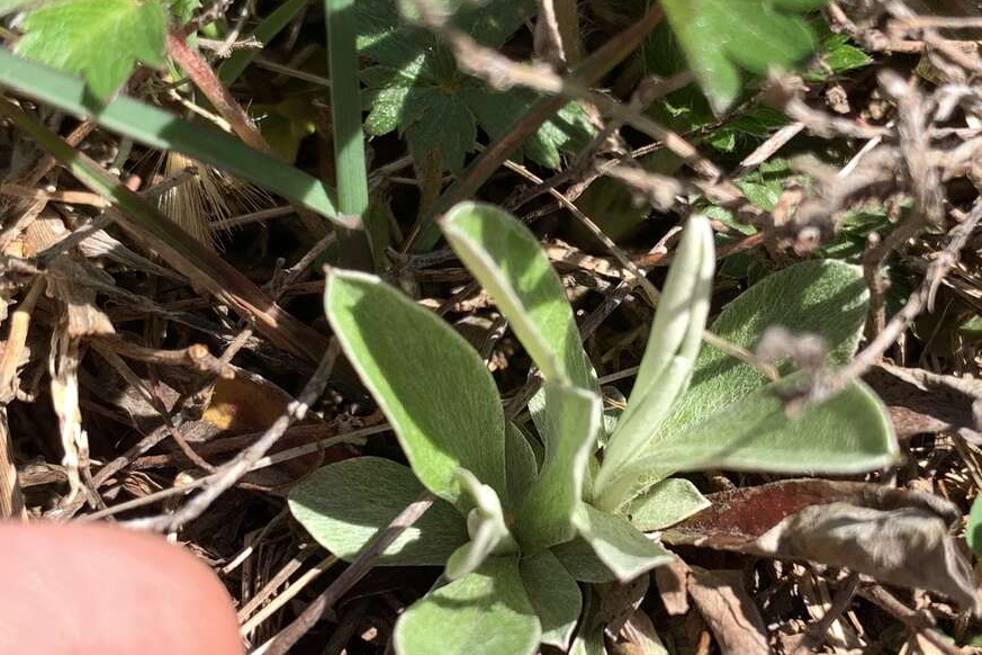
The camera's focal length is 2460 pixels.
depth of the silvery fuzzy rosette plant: 5.8 in
